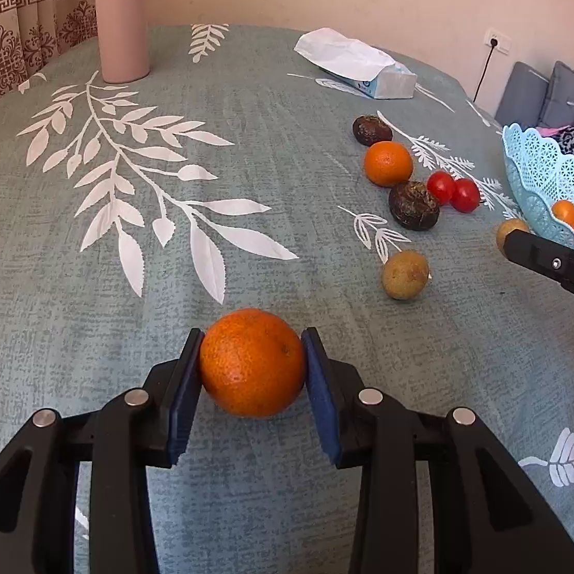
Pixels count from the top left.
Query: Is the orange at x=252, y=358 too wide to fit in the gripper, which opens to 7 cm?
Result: nope
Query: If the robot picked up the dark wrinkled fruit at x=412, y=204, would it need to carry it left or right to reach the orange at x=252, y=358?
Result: left
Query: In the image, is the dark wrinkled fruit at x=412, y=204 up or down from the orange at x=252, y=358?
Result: up
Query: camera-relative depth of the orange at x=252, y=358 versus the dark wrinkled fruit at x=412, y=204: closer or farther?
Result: closer
